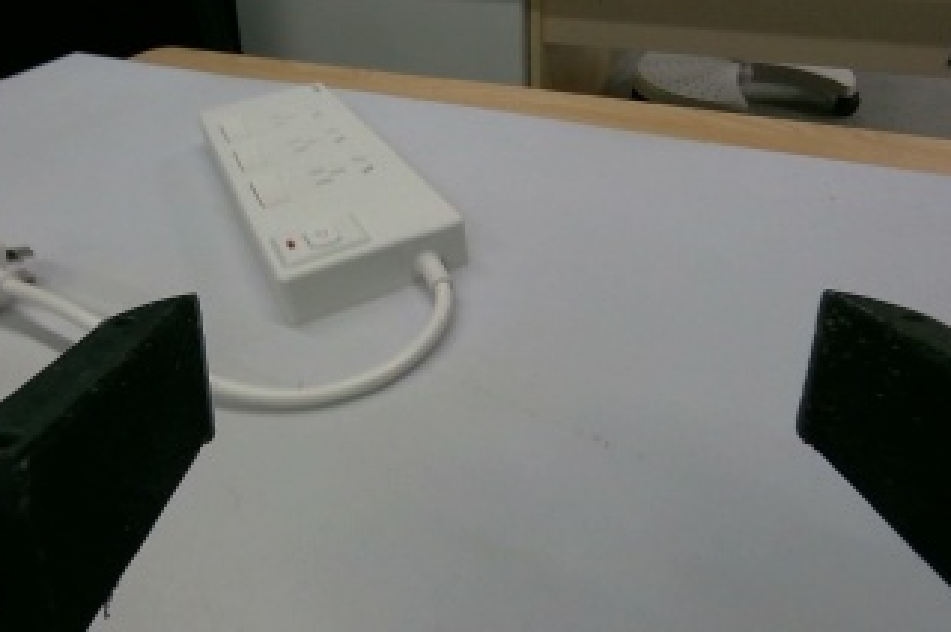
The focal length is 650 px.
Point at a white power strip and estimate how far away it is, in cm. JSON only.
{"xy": [344, 216], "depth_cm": 29.6}
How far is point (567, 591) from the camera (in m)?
0.175
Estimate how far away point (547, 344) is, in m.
0.253
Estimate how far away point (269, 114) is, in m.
0.405
